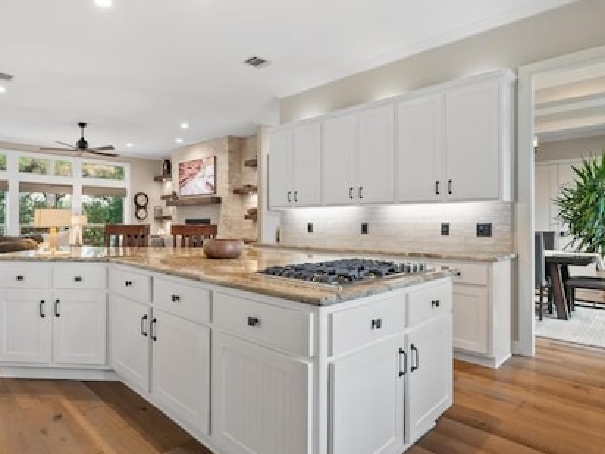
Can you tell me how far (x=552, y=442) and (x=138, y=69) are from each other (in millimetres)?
4826

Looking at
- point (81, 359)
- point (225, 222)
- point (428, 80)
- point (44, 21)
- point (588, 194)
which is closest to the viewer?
point (81, 359)

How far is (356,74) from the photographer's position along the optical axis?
4.72 meters

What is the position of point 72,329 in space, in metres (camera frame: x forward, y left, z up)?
(2.64, 1.57, -0.70)

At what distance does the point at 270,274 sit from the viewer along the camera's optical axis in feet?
6.12

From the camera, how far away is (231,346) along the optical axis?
5.63 ft

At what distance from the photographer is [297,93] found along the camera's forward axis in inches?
212

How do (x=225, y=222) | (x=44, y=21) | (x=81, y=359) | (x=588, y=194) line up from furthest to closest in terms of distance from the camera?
(x=225, y=222) → (x=588, y=194) → (x=44, y=21) → (x=81, y=359)

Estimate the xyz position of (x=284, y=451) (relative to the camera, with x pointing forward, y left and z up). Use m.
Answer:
(1.55, 0.08, -0.84)

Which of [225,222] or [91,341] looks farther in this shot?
[225,222]

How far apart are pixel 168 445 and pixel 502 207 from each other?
10.6ft

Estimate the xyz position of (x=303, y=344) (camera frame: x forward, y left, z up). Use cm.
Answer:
(146, 1, -41)

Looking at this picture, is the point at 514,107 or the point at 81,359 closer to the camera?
the point at 81,359

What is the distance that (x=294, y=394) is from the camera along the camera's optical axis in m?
1.49

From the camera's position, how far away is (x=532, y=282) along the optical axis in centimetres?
364

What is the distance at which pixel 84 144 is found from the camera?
22.2 ft

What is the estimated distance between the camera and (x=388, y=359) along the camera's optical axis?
1.80 m

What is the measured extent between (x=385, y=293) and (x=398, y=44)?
3.19m

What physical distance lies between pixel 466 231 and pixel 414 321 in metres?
2.25

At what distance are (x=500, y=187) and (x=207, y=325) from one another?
270 centimetres

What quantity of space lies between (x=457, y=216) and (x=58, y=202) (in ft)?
27.9

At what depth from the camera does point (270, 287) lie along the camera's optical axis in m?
1.57

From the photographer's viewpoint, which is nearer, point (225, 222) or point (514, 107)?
point (514, 107)
